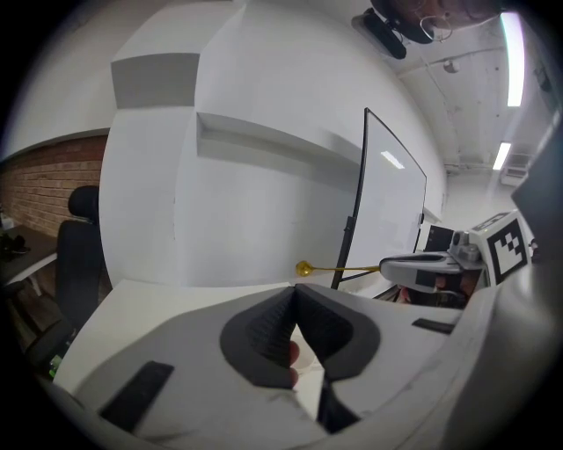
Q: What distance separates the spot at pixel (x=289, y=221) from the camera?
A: 0.768 m
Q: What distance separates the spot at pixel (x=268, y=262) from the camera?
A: 0.767 m
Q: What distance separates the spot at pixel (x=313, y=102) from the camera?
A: 0.524 m
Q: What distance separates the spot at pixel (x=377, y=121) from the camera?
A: 0.504 m
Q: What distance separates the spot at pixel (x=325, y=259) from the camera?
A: 0.944 m
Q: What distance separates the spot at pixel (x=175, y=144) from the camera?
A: 0.344 m
